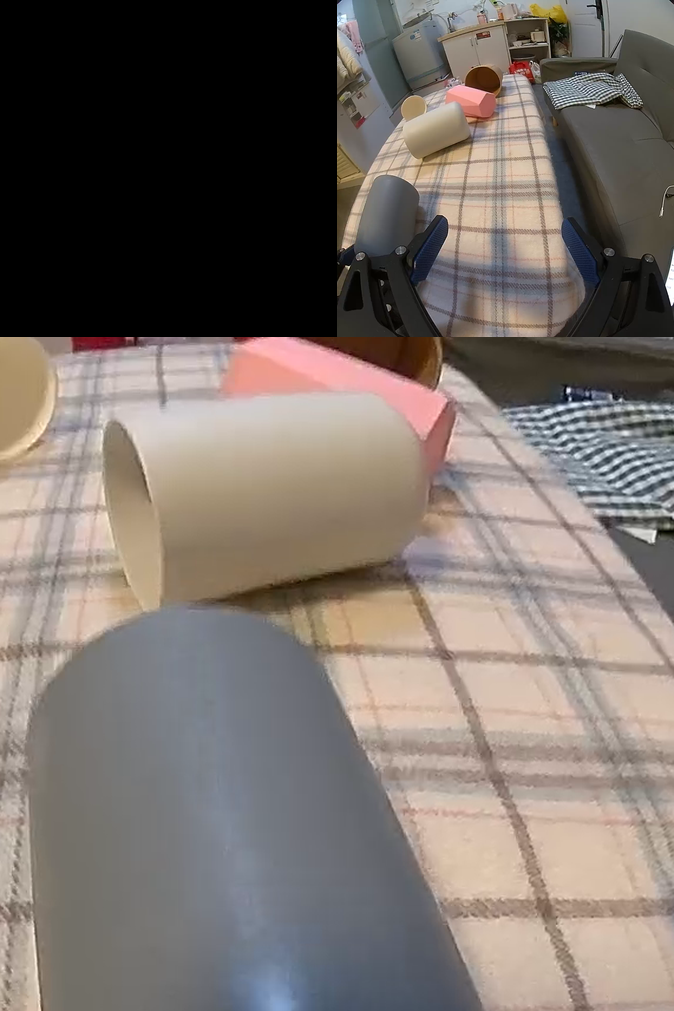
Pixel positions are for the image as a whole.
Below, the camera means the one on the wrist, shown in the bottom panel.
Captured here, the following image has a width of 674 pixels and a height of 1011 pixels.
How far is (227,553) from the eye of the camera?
0.23 m

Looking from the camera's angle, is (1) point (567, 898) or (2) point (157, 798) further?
(1) point (567, 898)

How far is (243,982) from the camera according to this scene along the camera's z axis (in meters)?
0.08

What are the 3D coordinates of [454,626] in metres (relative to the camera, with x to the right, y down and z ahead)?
(0.043, -0.018, 0.264)

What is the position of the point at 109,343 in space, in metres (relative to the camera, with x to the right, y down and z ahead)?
(-0.466, -0.753, 1.432)

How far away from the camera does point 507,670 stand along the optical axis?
249 millimetres

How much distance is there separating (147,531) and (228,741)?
0.16m

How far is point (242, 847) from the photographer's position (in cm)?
9.6

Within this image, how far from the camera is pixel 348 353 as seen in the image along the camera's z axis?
427 mm

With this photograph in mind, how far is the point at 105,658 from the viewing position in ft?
0.43

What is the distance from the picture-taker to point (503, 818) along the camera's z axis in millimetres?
198

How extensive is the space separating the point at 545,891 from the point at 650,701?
101 millimetres

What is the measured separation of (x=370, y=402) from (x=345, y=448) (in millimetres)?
29

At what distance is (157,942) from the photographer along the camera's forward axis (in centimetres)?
8.6

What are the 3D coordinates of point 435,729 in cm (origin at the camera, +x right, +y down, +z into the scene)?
(3.0, 1.7, 22.2)

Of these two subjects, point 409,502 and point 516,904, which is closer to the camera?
point 516,904

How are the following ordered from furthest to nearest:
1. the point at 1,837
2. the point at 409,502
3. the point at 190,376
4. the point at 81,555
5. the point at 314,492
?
the point at 190,376, the point at 81,555, the point at 409,502, the point at 314,492, the point at 1,837

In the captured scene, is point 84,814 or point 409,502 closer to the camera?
point 84,814

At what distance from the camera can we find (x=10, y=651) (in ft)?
0.76

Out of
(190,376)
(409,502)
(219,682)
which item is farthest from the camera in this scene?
(190,376)

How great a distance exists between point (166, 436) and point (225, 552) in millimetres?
42

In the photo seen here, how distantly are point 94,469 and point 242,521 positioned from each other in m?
0.16

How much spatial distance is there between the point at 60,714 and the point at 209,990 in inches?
2.70
